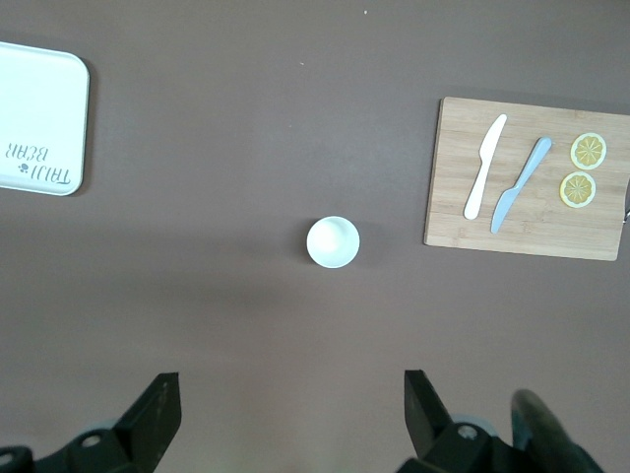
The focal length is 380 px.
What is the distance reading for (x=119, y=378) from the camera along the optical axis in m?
0.664

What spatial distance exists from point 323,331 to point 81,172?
47.9cm

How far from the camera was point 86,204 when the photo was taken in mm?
624

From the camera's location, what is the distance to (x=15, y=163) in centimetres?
61.0

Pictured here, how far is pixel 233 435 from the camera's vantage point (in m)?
0.682

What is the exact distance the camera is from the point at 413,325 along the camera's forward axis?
0.662 metres

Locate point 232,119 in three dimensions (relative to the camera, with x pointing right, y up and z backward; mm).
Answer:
(-136, 190, -612)

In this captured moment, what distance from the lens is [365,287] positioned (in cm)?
65.2

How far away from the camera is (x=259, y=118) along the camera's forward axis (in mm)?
612

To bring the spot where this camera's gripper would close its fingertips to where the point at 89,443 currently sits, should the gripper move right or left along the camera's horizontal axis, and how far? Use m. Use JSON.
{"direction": "left", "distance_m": 0.051}

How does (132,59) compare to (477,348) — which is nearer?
(132,59)

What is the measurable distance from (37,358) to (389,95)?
74.7 cm

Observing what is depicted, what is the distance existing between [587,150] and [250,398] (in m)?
0.708

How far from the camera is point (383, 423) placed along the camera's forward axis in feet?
2.247

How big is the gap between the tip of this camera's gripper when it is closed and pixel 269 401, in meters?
0.566

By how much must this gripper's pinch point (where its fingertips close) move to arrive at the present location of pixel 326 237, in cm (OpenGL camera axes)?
(2.5, 6.0, -45.0)

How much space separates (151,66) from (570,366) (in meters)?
0.879

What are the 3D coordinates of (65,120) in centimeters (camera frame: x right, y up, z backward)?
(-40.3, 18.8, -60.3)

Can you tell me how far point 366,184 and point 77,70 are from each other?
49.2cm

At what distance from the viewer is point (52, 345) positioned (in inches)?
25.76

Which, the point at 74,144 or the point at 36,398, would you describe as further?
the point at 36,398

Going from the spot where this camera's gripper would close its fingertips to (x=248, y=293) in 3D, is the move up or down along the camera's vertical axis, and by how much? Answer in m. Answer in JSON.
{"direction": "down", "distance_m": 0.034}

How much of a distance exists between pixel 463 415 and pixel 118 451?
70.9 centimetres

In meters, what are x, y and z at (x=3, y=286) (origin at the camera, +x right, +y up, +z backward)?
(-0.532, -0.082, -0.639)
